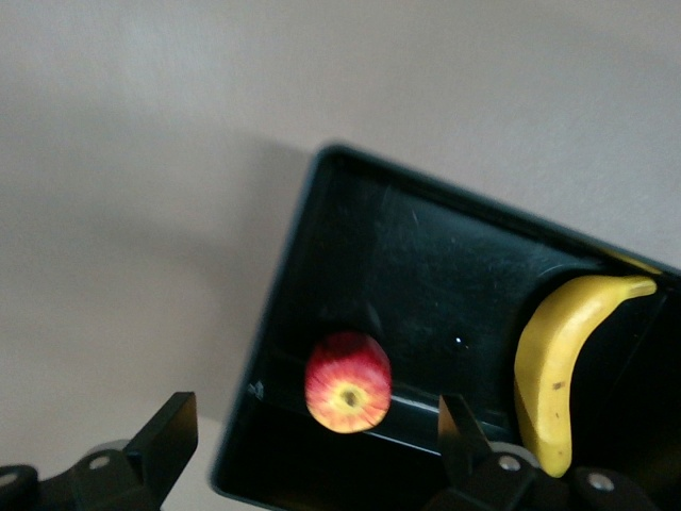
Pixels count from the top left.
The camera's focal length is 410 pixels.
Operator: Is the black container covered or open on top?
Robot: The black container is open on top.
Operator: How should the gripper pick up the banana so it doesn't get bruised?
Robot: gently, around its middle
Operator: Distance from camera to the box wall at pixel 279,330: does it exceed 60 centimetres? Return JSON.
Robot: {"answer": false}
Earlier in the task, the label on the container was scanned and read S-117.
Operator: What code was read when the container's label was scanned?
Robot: S-117
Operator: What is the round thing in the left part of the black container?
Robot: an apple
